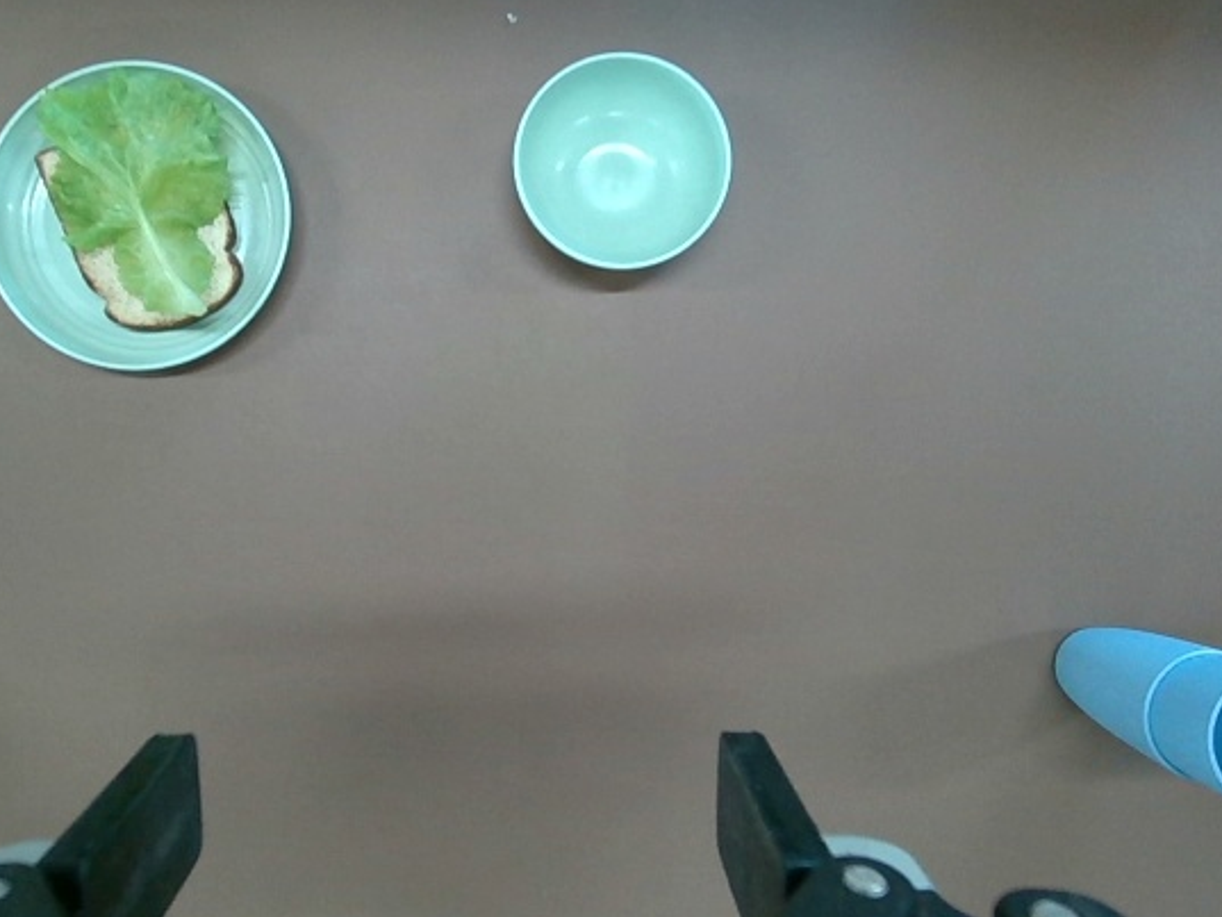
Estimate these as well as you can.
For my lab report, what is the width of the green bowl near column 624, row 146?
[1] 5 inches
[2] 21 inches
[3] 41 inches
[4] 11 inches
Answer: 1
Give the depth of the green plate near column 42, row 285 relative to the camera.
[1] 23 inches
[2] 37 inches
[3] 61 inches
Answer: 1
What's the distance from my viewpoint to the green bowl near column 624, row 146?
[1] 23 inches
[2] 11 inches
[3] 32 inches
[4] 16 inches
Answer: 1
